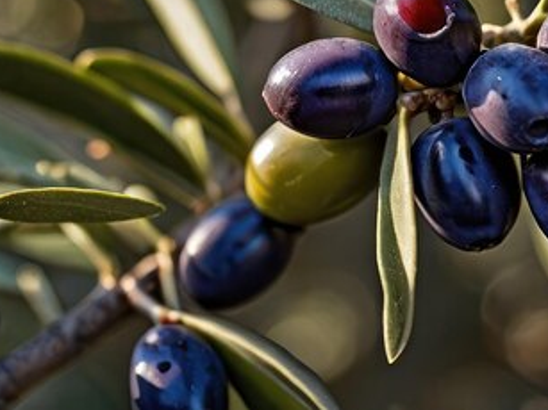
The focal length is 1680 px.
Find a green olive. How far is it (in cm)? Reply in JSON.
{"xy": [311, 173], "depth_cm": 24.9}
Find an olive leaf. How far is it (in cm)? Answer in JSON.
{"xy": [29, 88], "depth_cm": 27.7}
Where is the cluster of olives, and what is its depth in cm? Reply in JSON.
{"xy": [461, 148], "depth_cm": 23.0}
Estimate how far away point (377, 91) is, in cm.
23.3
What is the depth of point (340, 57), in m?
0.231
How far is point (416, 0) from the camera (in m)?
0.227
